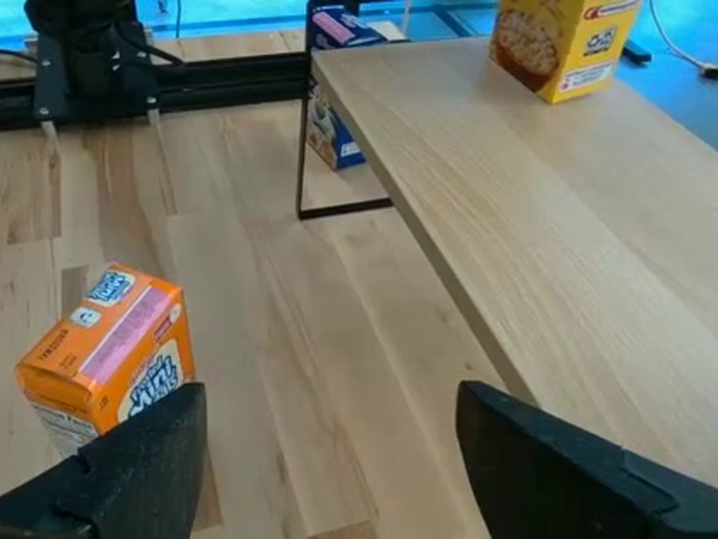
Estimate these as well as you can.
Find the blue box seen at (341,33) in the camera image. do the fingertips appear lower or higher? Lower
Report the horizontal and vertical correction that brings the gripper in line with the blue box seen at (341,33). 3.5 cm to the right, 10.8 cm up
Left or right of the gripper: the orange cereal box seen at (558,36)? Right
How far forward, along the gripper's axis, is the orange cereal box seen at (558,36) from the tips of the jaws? 26.9 cm
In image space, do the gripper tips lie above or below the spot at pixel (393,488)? Above
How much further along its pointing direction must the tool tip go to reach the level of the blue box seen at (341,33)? 41.9 cm
